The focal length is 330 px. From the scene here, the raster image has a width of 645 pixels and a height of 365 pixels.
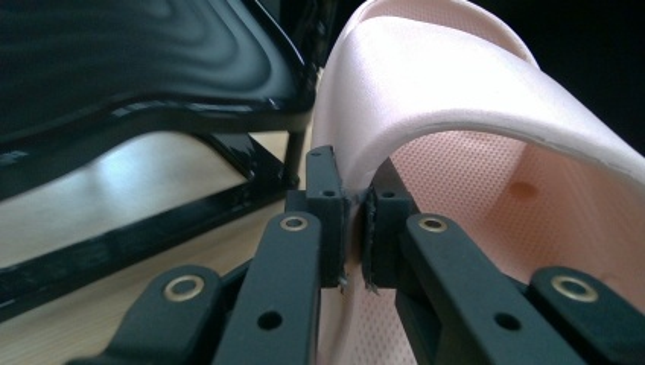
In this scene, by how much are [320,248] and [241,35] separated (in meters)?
0.248

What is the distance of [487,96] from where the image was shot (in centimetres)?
9.1

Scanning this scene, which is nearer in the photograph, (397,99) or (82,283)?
(397,99)

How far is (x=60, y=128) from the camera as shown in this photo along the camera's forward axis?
0.510 ft

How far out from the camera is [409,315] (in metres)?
0.075

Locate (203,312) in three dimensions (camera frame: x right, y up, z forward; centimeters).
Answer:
(-2.0, -2.1, 5.4)

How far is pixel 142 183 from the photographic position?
293 mm

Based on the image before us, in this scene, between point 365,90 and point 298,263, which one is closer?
point 298,263

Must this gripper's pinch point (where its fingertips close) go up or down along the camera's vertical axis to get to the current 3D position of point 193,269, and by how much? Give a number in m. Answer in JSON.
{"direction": "down", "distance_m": 0.022}

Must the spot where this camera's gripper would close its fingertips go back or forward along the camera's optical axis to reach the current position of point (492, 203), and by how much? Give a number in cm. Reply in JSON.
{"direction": "forward", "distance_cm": 6.8}

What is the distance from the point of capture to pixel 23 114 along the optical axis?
0.504ft

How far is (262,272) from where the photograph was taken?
0.200 ft

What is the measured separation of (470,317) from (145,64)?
0.224m

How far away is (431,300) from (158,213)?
0.797 feet

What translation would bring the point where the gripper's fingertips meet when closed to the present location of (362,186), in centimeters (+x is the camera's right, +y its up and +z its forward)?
(0.7, -0.6, -1.5)

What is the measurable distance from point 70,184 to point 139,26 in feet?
0.479

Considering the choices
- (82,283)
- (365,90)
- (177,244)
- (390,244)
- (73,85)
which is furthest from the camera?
(177,244)

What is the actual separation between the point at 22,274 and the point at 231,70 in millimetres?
182

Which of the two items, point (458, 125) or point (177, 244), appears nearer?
point (458, 125)

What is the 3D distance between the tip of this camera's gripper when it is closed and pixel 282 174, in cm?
21.4

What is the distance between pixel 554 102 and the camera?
96 millimetres

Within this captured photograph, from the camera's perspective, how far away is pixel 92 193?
271 mm

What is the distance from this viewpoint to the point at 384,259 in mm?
87

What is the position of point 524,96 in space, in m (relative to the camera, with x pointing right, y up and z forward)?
(0.058, 0.025, 0.094)

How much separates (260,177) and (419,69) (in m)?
0.231

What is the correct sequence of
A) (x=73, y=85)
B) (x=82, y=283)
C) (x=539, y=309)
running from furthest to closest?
(x=82, y=283) → (x=73, y=85) → (x=539, y=309)

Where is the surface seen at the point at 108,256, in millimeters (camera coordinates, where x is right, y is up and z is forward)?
(-142, -49, 218)
